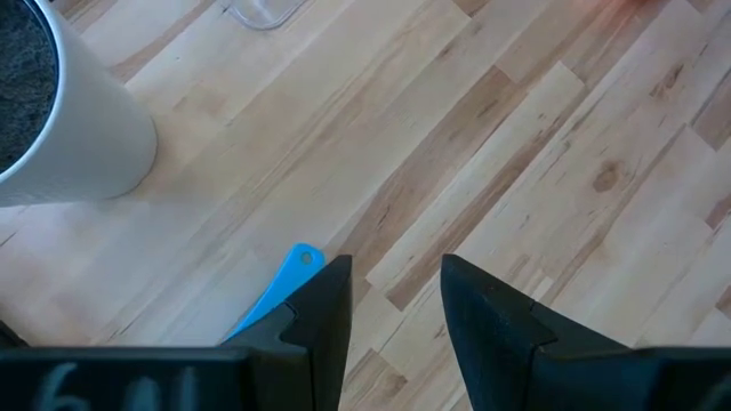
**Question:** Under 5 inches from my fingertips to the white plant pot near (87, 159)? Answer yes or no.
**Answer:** No.

